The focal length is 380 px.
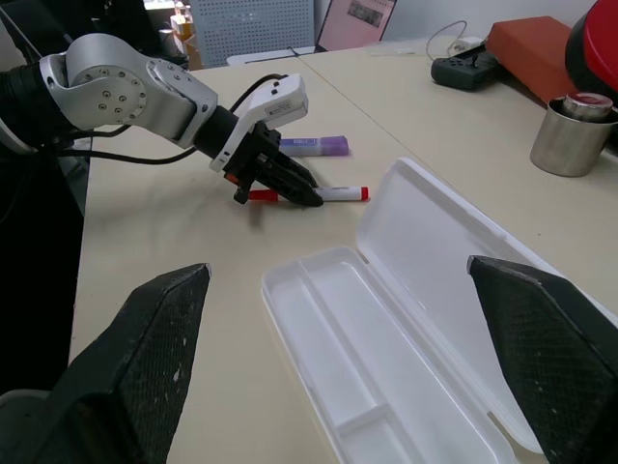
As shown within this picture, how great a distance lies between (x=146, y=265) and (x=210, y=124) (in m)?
0.143

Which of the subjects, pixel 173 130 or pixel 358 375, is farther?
pixel 173 130

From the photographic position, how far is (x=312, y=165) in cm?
46.9

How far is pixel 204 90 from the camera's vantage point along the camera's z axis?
35.2cm

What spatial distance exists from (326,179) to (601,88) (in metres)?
0.356

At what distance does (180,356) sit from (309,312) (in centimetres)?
22.5

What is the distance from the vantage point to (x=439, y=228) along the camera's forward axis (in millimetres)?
258

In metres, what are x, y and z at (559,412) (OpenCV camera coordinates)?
(0.047, 0.032, 0.067)

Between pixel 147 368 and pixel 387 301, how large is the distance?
0.256m

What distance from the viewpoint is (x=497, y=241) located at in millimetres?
215

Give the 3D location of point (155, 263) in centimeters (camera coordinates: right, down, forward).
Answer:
(-13.2, 2.8, 34.8)

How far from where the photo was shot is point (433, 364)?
25.7cm

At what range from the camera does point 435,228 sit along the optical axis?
0.859 feet

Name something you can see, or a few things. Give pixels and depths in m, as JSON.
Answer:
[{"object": "lilac highlighter", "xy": [314, 146], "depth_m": 0.483}]

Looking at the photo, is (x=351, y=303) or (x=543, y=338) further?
(x=351, y=303)

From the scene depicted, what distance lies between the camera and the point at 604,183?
1.402ft

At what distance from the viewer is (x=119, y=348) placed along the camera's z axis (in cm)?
6.1
